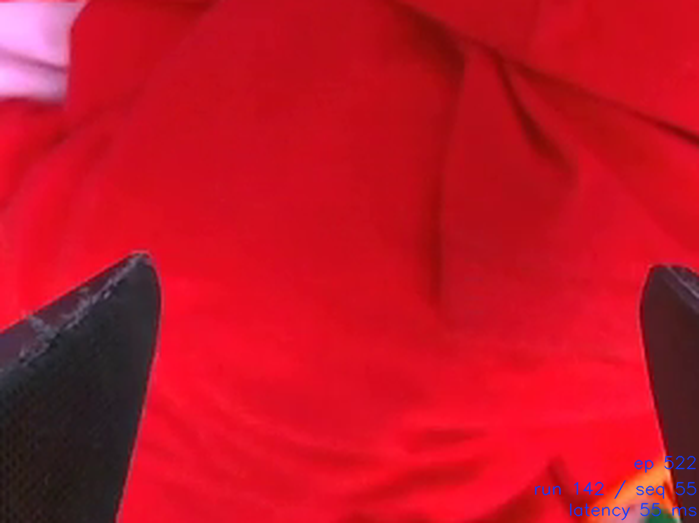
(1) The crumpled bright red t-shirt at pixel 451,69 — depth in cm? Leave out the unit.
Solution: 19
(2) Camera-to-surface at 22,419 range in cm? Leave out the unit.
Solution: 10
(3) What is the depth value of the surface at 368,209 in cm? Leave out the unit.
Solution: 19
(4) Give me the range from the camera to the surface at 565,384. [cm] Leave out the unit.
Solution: 20
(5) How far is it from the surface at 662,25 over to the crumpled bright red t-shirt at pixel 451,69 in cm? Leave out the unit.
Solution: 4
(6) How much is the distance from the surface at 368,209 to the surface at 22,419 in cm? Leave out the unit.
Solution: 10
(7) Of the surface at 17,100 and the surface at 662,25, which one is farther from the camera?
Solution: surface at 17,100
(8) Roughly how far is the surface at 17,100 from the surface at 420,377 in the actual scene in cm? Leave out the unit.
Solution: 11
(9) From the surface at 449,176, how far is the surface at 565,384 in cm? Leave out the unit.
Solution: 5
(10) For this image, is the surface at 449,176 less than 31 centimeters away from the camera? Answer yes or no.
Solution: Yes.
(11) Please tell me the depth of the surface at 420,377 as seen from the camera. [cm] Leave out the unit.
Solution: 20
